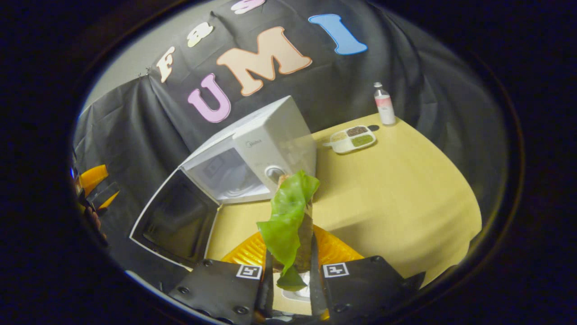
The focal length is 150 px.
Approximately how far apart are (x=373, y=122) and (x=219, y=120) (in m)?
0.767

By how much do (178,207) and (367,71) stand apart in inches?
34.85

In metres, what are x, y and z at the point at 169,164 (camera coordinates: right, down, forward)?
(-0.921, -0.013, 0.823)

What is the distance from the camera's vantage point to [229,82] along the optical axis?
1.769 feet

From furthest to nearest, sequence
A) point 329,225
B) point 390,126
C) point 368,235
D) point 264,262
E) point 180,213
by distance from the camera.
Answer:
point 390,126 > point 180,213 > point 329,225 > point 368,235 > point 264,262

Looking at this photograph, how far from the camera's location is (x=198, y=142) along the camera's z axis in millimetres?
840

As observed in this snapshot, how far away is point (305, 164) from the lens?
36.7cm

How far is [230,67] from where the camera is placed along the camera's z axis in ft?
1.582

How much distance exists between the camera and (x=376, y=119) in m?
0.507

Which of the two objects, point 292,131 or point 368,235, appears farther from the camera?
point 292,131

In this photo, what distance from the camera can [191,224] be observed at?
0.343 meters

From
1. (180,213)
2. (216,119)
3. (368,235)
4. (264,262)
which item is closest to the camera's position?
(264,262)

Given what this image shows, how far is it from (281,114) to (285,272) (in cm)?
32.0

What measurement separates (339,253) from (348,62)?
65.9 centimetres

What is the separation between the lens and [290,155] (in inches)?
11.72

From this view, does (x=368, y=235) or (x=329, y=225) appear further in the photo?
(x=329, y=225)

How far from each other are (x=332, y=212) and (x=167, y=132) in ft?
3.580

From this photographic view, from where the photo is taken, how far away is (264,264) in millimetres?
73

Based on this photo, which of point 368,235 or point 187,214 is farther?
point 187,214

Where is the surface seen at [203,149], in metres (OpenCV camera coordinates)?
(-0.238, -0.050, 0.346)

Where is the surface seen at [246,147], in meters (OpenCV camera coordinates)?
(-0.086, -0.040, 0.276)

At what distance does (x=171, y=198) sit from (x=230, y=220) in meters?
0.216

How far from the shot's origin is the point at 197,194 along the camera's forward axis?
43.2 centimetres
